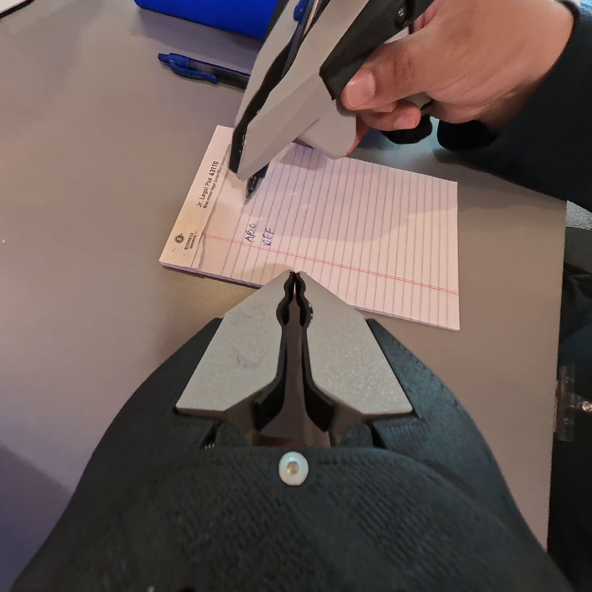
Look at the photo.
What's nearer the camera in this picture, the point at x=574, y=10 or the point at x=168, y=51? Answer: The point at x=574, y=10
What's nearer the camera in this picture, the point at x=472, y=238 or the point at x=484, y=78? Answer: The point at x=484, y=78
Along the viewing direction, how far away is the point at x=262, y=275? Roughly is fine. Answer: 17 cm
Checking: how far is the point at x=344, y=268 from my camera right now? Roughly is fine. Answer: 18 cm
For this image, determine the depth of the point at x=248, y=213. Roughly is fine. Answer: 18 cm
